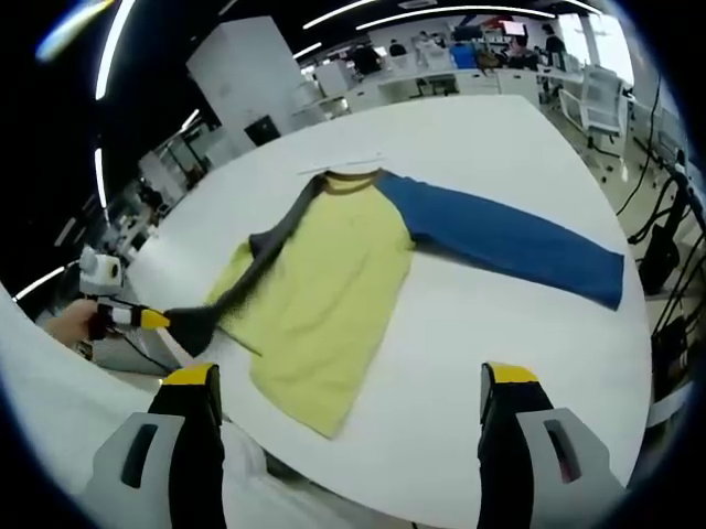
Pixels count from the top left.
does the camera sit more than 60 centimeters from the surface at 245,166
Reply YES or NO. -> YES.
